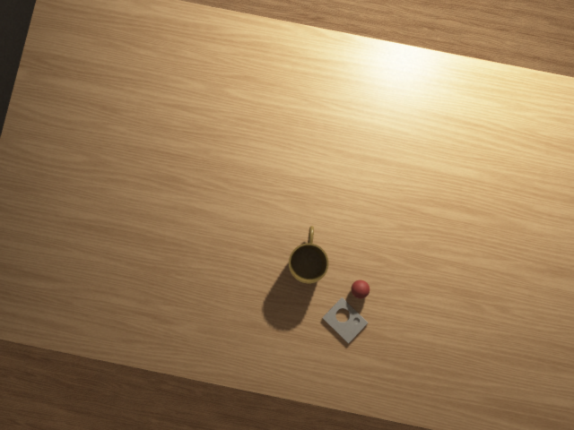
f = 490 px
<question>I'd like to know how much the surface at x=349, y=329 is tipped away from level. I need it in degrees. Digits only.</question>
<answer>0</answer>
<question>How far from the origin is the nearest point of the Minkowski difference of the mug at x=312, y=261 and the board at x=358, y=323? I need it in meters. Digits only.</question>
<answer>0.07</answer>
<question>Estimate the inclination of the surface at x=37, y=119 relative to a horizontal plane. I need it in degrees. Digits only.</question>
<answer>0</answer>
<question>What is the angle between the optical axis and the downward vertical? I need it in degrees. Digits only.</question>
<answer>5</answer>
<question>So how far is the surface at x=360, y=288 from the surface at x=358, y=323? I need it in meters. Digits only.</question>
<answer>0.09</answer>
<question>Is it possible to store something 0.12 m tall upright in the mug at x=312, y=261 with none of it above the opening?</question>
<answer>no</answer>
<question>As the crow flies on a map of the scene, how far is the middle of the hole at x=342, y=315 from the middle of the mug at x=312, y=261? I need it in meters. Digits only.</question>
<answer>0.15</answer>
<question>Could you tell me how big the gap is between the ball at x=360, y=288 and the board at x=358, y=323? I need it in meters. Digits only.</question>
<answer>0.02</answer>
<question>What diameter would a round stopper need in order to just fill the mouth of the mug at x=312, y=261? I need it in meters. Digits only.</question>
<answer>0.08</answer>
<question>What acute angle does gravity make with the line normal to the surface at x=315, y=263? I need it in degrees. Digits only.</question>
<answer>0</answer>
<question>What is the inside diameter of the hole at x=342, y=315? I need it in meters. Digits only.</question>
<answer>0.03</answer>
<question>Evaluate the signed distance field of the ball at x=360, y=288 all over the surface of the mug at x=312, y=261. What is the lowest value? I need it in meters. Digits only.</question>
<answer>0.07</answer>
